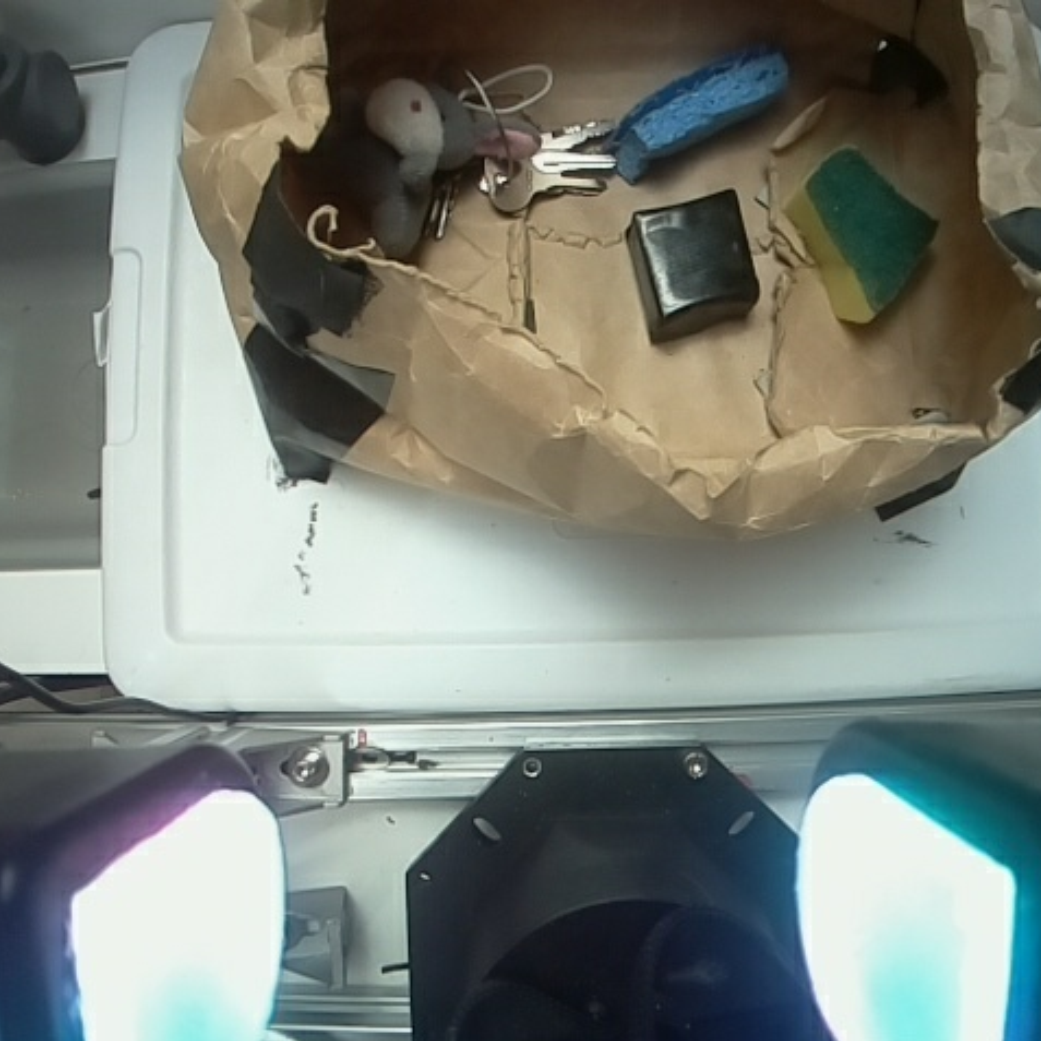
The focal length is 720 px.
<question>Jaw opening for the blue sponge? (Unit: centimeters)</question>
<answer>approximately 2.3 cm</answer>
<question>Which sits further from the lens, the blue sponge or the brown paper?</question>
<answer>the blue sponge</answer>
<question>What's the real length of the blue sponge, longest dimension? (Unit: centimeters)</question>
<answer>approximately 7.2 cm</answer>
